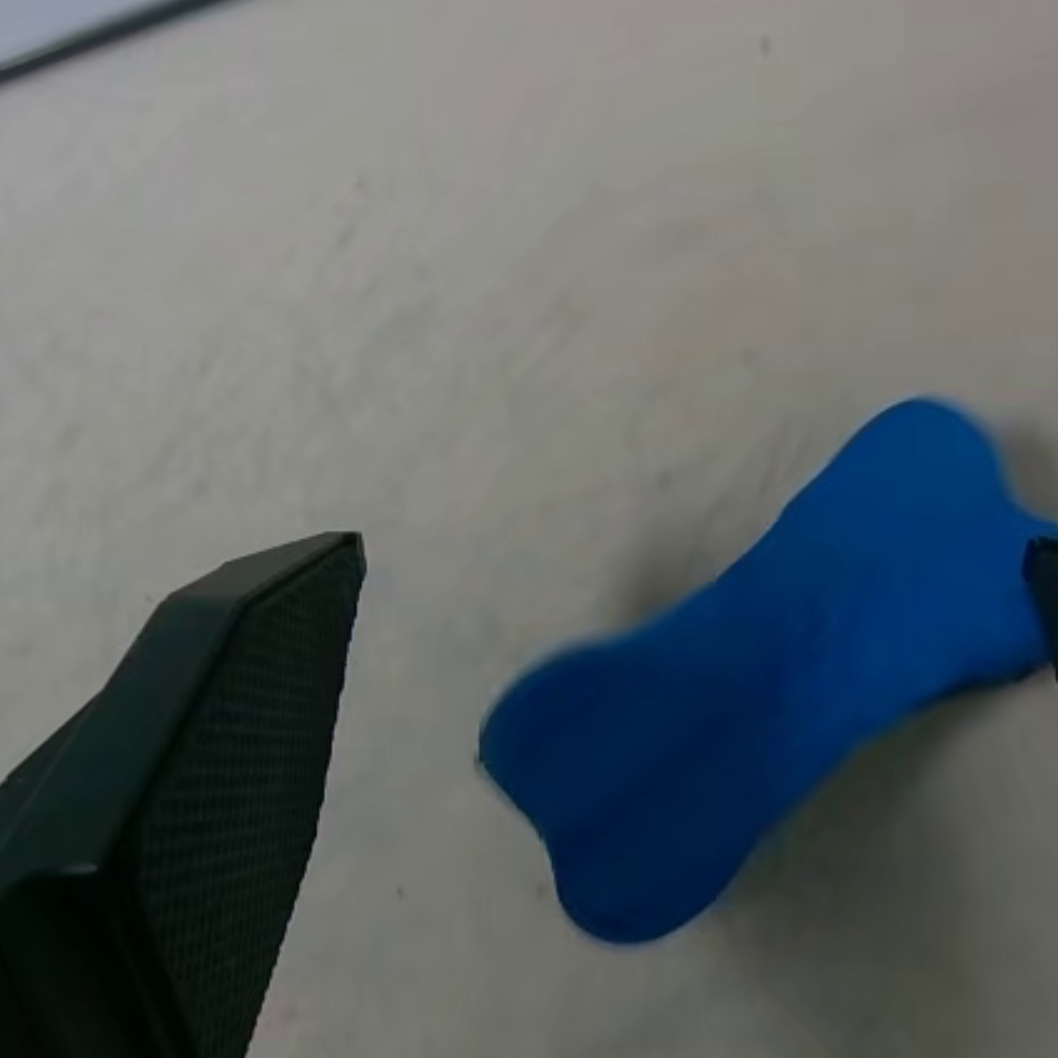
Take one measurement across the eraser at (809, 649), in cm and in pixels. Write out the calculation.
Real size ~ 7.3 cm
Endpoints: (544, 843), (1018, 497)
Size in the image = sqrt((1018 - 544)**2 + (843 - 497)**2) = 587 px
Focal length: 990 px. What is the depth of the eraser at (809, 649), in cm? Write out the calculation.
Distance from the camera = focal length * real size / size in the image = 990 * 7.3 / 587 = 12.3 cm
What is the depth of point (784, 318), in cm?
15.2
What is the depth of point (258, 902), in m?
0.07
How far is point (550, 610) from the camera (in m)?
0.14
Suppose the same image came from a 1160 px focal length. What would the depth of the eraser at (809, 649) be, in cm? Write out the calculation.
Distance from the camera = focal length * real size / size in the image = 1160 * 7.3 / 587 = 14.4 cm
